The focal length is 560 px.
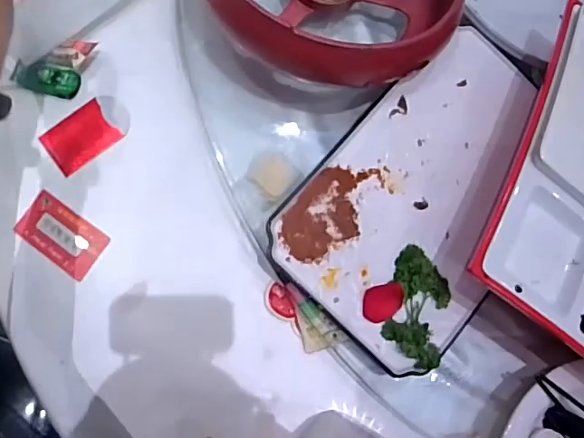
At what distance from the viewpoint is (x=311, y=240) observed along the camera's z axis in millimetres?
518

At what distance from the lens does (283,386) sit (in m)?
0.533

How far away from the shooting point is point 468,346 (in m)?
0.582

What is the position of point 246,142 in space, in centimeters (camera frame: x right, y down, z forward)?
(-4.6, -7.8, 56.6)

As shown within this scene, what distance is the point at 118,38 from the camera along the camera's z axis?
56.0cm

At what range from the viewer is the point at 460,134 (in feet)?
1.875

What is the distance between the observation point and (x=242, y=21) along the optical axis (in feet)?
1.580

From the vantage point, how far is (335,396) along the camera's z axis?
21.30 inches

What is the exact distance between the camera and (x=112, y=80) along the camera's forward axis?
0.556 metres

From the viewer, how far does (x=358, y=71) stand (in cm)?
50.3
